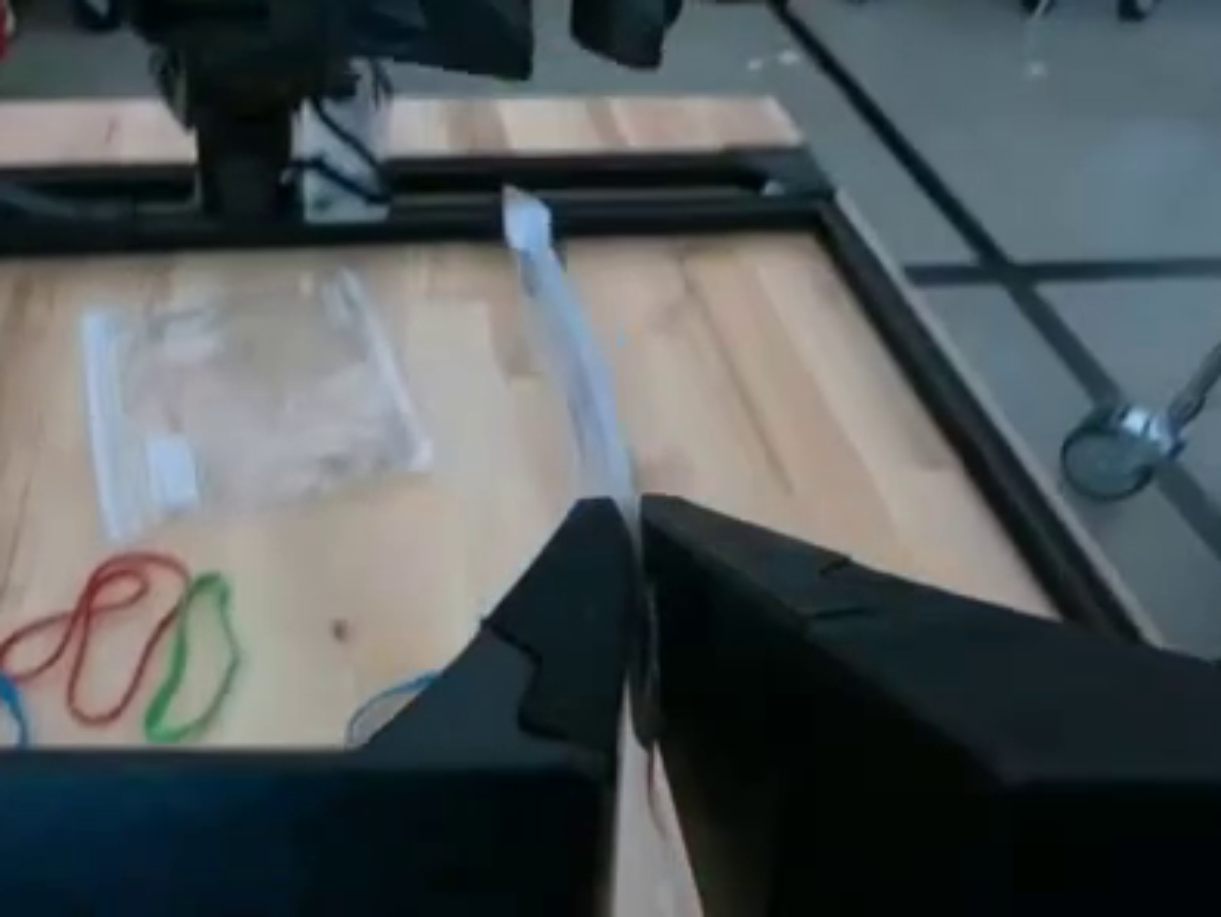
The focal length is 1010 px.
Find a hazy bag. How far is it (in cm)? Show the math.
Location: (252, 416)
Endpoints: (91, 431), (391, 355)
Span in pixels = sqrt((391 - 91)**2 + (431 - 355)**2) = 309 px
True span ~ 15.5 cm
Depth = focal length * true span / span in pixels = 1010 * 15.5 / 309 = 50.7 cm
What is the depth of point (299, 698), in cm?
39.4
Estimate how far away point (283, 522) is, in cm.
45.8
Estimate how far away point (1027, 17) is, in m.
2.999
